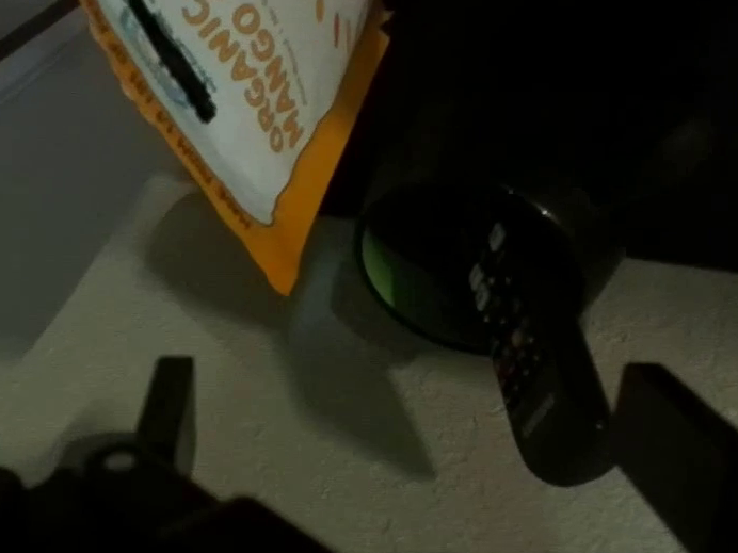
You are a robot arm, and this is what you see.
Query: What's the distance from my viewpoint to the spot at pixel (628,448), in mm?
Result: Roughly 164 mm.
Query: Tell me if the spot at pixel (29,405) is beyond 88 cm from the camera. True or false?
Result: False.
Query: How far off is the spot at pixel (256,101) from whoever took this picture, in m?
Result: It's roughly 0.245 m from the lens.
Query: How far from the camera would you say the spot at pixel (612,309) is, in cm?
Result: About 38.4 cm from the camera.
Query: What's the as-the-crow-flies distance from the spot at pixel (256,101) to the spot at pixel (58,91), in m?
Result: Looks like 0.504 m.
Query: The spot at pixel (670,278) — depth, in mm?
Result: Its depth is about 394 mm.
